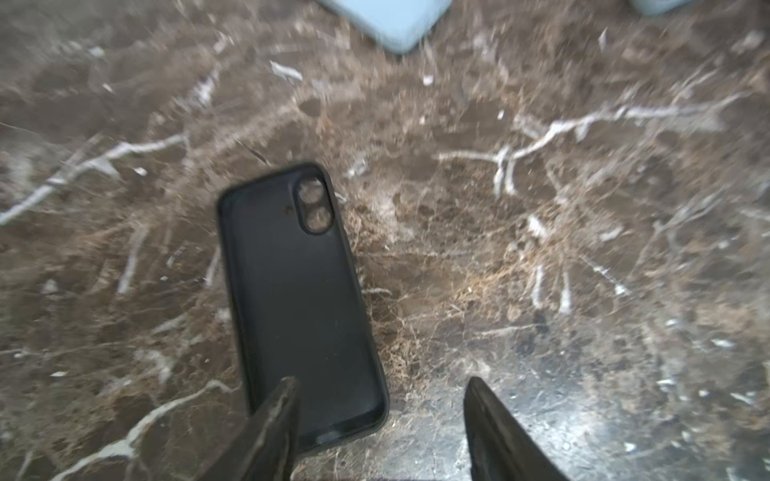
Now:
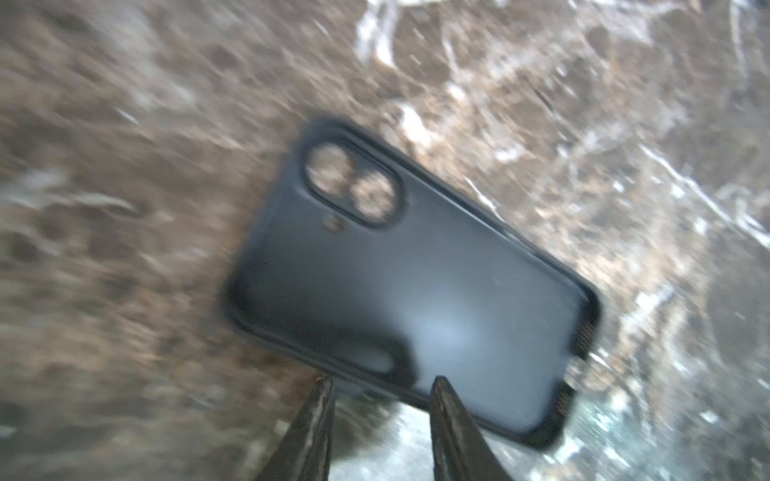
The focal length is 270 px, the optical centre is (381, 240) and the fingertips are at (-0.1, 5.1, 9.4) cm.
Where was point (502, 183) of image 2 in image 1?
[607, 254]
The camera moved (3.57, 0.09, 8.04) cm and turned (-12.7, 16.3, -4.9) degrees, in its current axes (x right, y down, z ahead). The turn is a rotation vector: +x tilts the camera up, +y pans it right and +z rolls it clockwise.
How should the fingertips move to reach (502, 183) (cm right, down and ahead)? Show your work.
In image 1: (607, 254)
Lens distortion: small, but non-square pixels can throw off triangulation
Depth ≈ 11.9 cm
Right of the camera = (x − centre x) × depth ÷ focal length = (502 − 381) × 11.9 ÷ 270 = 5.3 cm
Down from the camera = (y − centre y) × depth ÷ focal length = (183 − 240) × 11.9 ÷ 270 = -2.5 cm
From the fingertips = (right, down, depth) − fingertips = (5.3, -2.5, 11.9) − (-0.1, 5.1, 9.4) = (5.4, -7.6, 2.5) cm
Between the fingers? no
